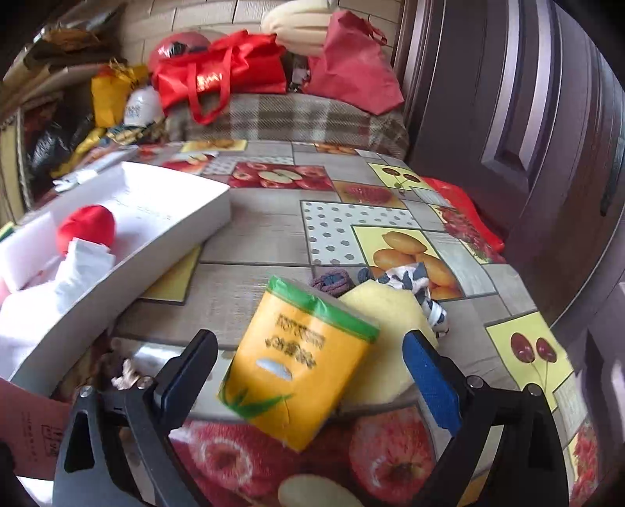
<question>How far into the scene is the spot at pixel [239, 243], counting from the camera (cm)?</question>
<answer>22.9</answer>
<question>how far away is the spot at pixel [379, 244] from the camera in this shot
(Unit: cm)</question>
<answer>25.7</answer>
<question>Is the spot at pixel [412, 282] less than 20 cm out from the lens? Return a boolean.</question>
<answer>true</answer>
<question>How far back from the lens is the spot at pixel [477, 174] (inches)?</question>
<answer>22.4</answer>
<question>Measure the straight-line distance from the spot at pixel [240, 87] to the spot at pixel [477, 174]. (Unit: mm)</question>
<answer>738</answer>
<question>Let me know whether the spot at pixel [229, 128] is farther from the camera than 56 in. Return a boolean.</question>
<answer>false</answer>
